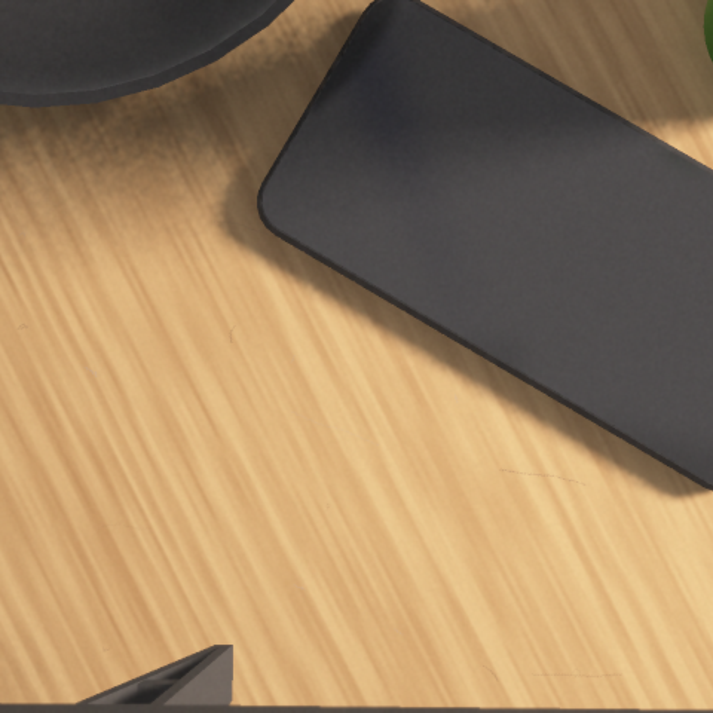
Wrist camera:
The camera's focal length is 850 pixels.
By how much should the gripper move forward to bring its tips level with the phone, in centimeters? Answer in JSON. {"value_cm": 9.1}
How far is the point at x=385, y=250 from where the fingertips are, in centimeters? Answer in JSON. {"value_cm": 12.3}
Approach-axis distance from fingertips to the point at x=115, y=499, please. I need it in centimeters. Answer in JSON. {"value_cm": 9.8}
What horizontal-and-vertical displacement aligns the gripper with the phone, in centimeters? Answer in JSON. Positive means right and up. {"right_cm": 1.9, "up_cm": 8.0}
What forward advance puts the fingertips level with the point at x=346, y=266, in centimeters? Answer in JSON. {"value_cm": 9.1}
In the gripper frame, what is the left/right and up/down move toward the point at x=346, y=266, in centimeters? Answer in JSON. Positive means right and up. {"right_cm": -3.7, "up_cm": 7.4}
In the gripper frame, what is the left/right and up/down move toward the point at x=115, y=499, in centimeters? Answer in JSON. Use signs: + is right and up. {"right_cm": -10.2, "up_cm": 1.1}
